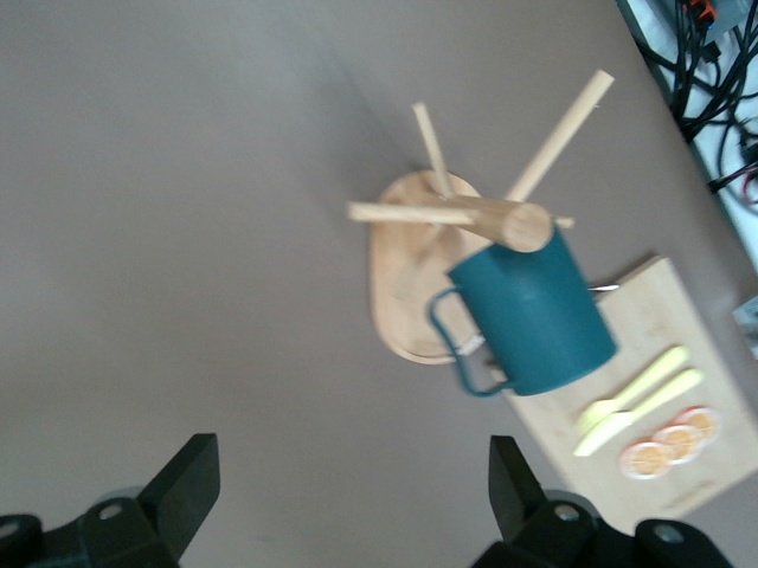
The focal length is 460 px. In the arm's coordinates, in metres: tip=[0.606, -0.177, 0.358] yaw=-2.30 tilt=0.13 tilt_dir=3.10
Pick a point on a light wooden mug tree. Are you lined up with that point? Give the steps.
Light wooden mug tree: pixel (409, 284)
Spot straight below the gripper: (346, 285)
Offset right in the image ~ 0.069 m
Offset up in the image ~ 0.000 m
Image right, in the arm's axes = (cos(yaw), sin(yaw)) = (cos(-2.30), sin(-2.30)) = (-0.666, -0.746)
Image up, in the arm's axes = (-sin(yaw), cos(yaw)) = (0.746, -0.666)
Move = offset right * image right + offset up * image up = 0.069 * (-0.666, -0.746) + 0.000 * (0.746, -0.666) = (-0.046, -0.051) m
New position = tip + move = (0.606, -0.177) + (-0.046, -0.051) = (0.560, -0.228) m
Distance to move = sqrt((-0.046)**2 + (-0.051)**2) = 0.069 m
Lined up (within 0.02 m)? 0.069 >= 0.02, so no
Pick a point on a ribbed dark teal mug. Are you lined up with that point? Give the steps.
Ribbed dark teal mug: pixel (530, 304)
Spot straight below the gripper: (346, 285)
Offset right in the image ~ 0.107 m
Offset up in the image ~ 0.030 m (measured in the arm's xy plane; from this camera angle, the point appears below the landing spot)
Image right, in the arm's axes = (cos(yaw), sin(yaw)) = (cos(-2.30), sin(-2.30)) = (-0.666, -0.746)
Image up, in the arm's axes = (-sin(yaw), cos(yaw)) = (0.746, -0.666)
Move = offset right * image right + offset up * image up = 0.107 * (-0.666, -0.746) + 0.030 * (0.746, -0.666) = (-0.049, -0.100) m
New position = tip + move = (0.606, -0.177) + (-0.049, -0.100) = (0.557, -0.277) m
Distance to move = sqrt((-0.049)**2 + (-0.100)**2) = 0.111 m
Lined up (within 0.02 m)? 0.111 >= 0.02, so no
